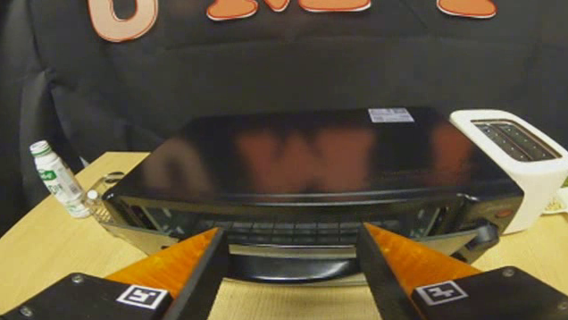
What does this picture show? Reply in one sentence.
A gripper with two orange fingers reaches toward a black toaster oven on a light wooden table, with a white toaster beside it.
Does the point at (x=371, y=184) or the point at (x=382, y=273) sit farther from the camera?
point at (x=371, y=184)
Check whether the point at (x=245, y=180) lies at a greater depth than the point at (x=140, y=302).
Yes
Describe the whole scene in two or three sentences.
A shiny black toaster oven sits on a pale wooden table, with a white toaster on its right and a white and green bottle on its left. A dark cloth hangs behind it with large orange letters outlined in white. Two gripper fingers with orange parts and black-and-white square markers reach in from the bottom of the view.
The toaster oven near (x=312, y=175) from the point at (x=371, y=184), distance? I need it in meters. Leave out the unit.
0.054
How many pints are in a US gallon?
Eight pints
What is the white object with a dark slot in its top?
It is a toaster.
